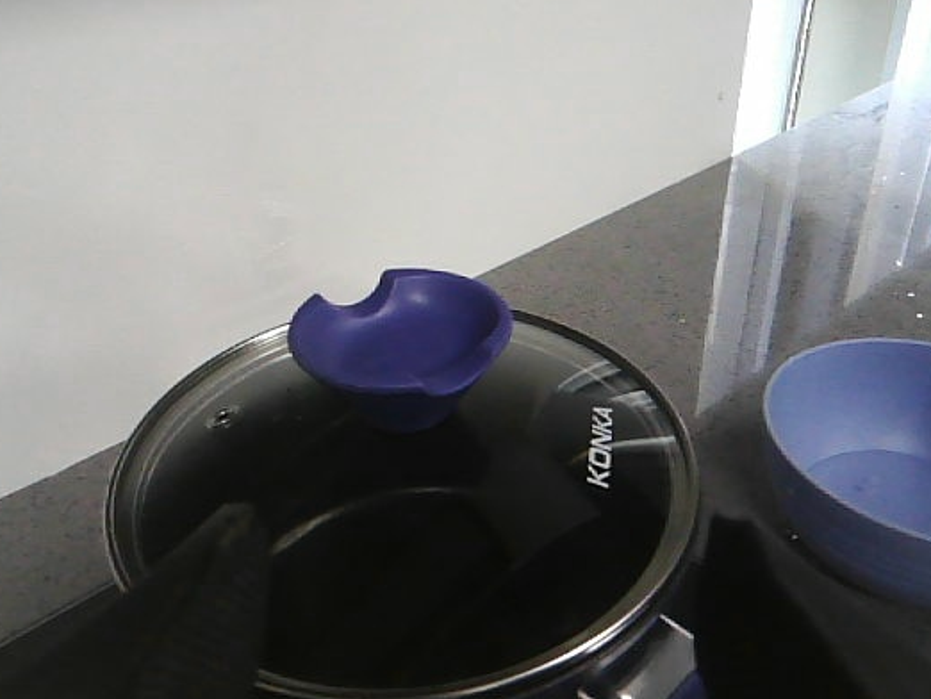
Input: Is the light blue bowl at (912, 450) on the gripper's right or left side?
Output: I'd say right.
Input: How far forward of the tool tip is the handle at (651, 696), along the tool axis? Use centimetres.
Output: About 7.0 cm, forward only.
Input: Relative to where the hand is now, is the handle at (651, 696) left or right?
Output: For the handle at (651, 696), it's right.
Input: How far does the hand have to reach forward to get level with the light blue bowl at (912, 450)? Use centimetres.
Output: Roughly 30.9 cm.
